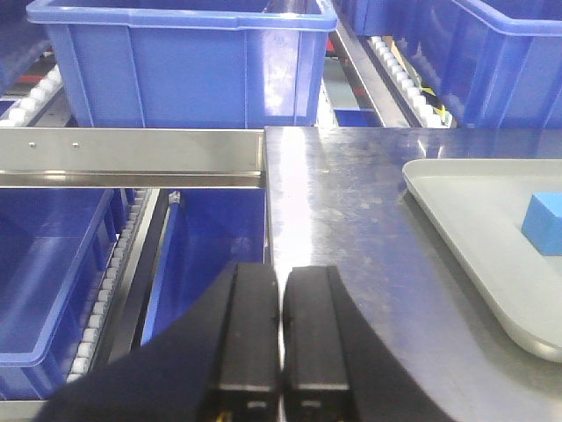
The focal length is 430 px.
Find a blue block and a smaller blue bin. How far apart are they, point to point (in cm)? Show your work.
Blue block: at (541, 228), depth ≈ 34.6 cm
Smaller blue bin: at (57, 232), depth ≈ 124.5 cm
Gap across the image ≈ 83.0 cm
Depth gap = 124.5 − 34.6 = 89.9 cm
Straight-line distance = √(gap across the image² + depth gap²) = √(83.0² + 89.9²) = 122.4 cm
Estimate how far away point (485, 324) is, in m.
0.287
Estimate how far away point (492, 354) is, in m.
0.278
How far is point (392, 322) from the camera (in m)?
0.300
